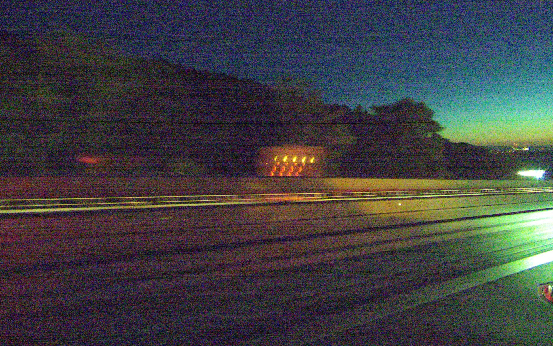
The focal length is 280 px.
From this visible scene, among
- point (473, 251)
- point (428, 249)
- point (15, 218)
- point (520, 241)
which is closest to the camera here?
point (15, 218)

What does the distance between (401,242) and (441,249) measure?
1.85 m

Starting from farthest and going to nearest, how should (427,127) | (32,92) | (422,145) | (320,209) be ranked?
(427,127) > (422,145) > (32,92) > (320,209)

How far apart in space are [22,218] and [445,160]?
6742 cm

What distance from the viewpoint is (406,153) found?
55.5 meters

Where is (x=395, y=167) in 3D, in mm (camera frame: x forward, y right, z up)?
(59872, 24702, 1543)

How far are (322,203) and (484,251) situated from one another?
4280mm

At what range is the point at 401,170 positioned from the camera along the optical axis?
54.2 m

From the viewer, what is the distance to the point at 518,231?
722 centimetres

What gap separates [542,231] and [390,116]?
170 ft

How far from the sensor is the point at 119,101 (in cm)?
3537

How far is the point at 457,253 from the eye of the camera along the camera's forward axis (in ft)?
17.9

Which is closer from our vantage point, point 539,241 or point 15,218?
point 15,218

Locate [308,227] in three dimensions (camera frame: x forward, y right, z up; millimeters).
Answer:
(3409, 362, -605)

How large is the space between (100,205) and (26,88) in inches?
1124

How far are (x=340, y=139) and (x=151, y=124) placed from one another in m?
26.0

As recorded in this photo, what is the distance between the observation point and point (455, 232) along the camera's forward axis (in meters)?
5.07

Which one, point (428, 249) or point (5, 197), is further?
point (428, 249)

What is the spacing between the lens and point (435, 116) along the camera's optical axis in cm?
6131

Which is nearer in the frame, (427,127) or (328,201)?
(328,201)

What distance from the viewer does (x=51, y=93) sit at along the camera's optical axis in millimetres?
23080

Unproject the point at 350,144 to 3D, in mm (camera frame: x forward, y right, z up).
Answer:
(42335, 10701, 4356)

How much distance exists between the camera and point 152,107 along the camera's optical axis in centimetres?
3812
